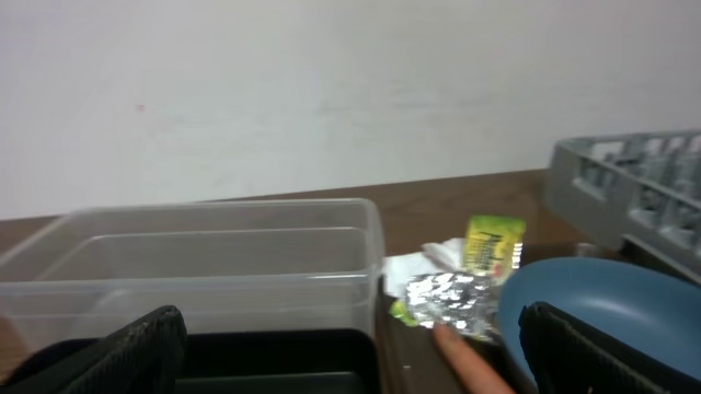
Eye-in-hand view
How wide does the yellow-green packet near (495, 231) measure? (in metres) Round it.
About 0.05 metres
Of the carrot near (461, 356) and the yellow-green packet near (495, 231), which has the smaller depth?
The carrot
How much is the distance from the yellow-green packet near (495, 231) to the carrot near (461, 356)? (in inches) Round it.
About 5 inches
